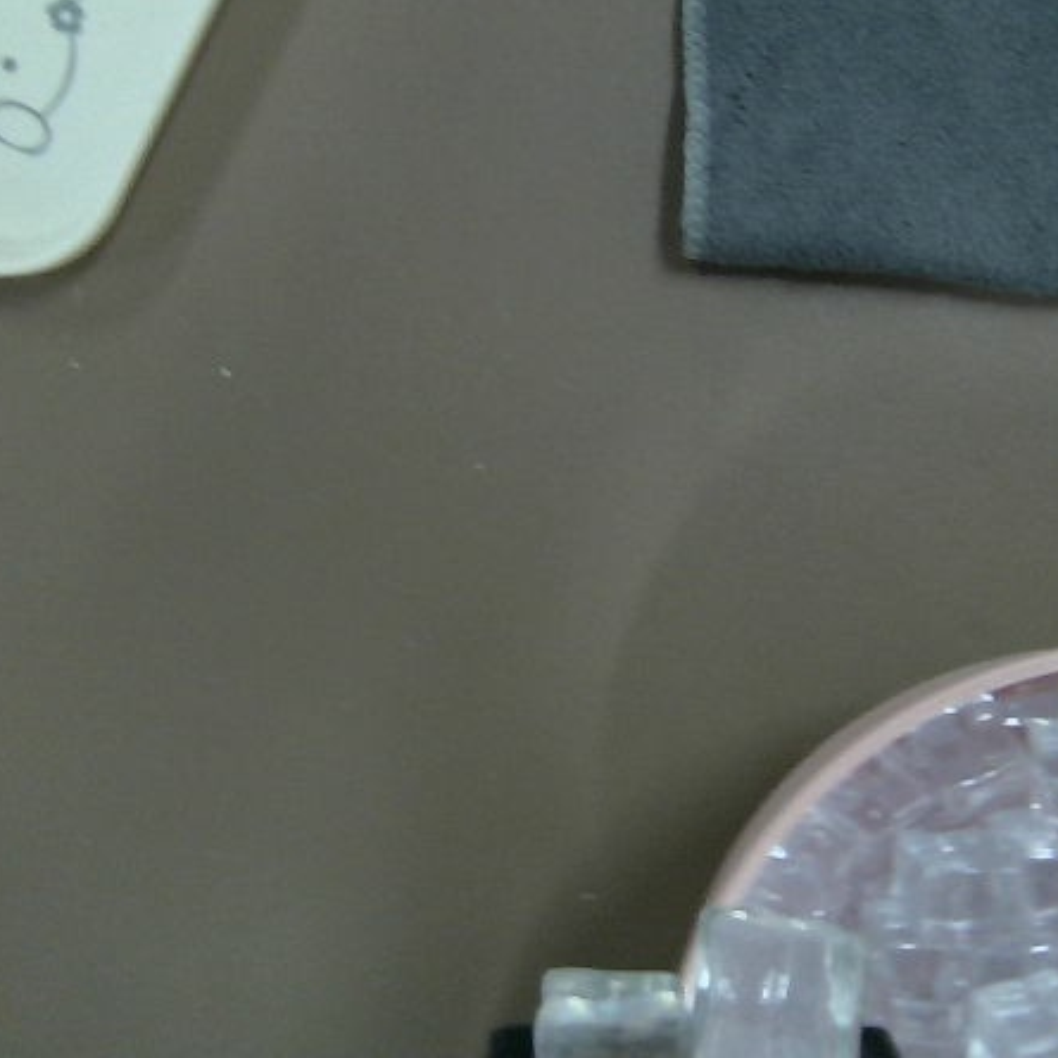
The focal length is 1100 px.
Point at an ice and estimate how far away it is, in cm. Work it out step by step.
Position in the image: (778, 980)
Edges: (698, 982), (862, 989)
Size in the image = sqrt((862 - 698)^2 + (989 - 982)^2) = 164 px
Real size ≈ 2.0 cm
Depth = focal length * real size / size in the image = 1100 * 2.0 / 164 = 13.4 cm
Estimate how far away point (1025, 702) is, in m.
0.251
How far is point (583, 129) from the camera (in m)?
0.306
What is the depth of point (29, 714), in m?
0.307
